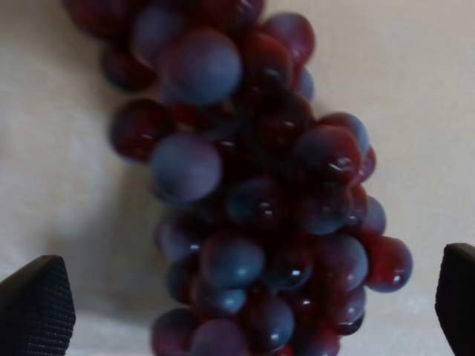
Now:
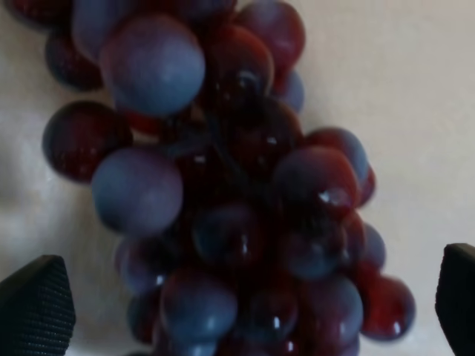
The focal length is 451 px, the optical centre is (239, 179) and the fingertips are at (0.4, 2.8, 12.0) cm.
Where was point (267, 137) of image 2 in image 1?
[285, 122]
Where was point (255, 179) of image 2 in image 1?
[275, 157]
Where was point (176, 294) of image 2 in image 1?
[214, 250]
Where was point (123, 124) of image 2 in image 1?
[171, 116]
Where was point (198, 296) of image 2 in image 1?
[232, 250]
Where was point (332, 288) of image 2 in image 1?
[341, 244]
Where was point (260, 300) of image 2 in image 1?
[282, 255]
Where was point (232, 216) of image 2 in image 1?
[259, 186]
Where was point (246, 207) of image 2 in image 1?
[269, 178]
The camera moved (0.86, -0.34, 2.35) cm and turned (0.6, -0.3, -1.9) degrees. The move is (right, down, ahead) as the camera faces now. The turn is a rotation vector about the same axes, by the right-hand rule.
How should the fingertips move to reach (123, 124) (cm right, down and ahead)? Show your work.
Same point in image 1: (171, 116)
Lens distortion: small
With the camera's turn undone = (171, 116) rotated by (-0.6, 0.3, 1.9) degrees = (176, 119)
Disparity in x = 176 - 123 = 53 px
Pixels from centre = 176 - 239 = -63 px
Depth = (focal length · move right - pixels from centre · move ahead) / disparity = (451 · 0.86 - (-63) · 2.35) / 53 = (387.86 - (-148.05)) / 53 = 535.91 / 53 = 10.1 cm
Right of the camera = (x - centre x) · depth / focal length = (123 - 239) · 10.1 / 451 = -2.6 cm
Down from the camera = (y - centre y) · depth / focal length = (124 - 179) · 10.1 / 451 = -1.2 cm
Offset = (right, down, depth) - fingertips = (-2.6, -1.2, 10.1) - (0.4, 2.8, 12.0) = (-3.0, -4.0, -1.9) cm
Between the fingers? no
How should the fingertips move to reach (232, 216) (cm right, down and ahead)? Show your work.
Same point in image 1: (259, 186)
Lens distortion: small
With the camera's turn undone = (259, 186) rotated by (-0.6, 0.3, 1.9) degrees = (261, 191)
Disparity in x = 261 - 232 = 29 px
Pixels from centre = 261 - 239 = 22 px
Depth = (focal length · move right - pixels from centre · move ahead) / disparity = (451 · 0.86 - 22 · 2.35) / 29 = (387.86 - 51.7) / 29 = 336.16 / 29 = 11.6 cm
Right of the camera = (x - centre x) · depth / focal length = (232 - 239) · 11.6 / 451 = -0.2 cm
Down from the camera = (y - centre y) · depth / focal length = (216 - 179) · 11.6 / 451 = 1.0 cm
Offset = (right, down, depth) - fingertips = (-0.2, 1.0, 11.6) - (0.4, 2.8, 12.0) = (-0.6, -1.8, -0.4) cm
Between the fingers? no
